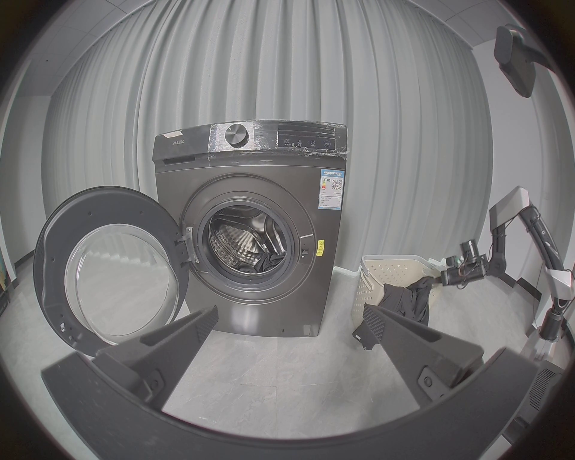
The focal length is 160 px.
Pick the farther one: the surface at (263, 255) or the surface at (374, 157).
the surface at (374, 157)
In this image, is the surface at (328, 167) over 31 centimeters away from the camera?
yes
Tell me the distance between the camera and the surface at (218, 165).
39.7 centimeters
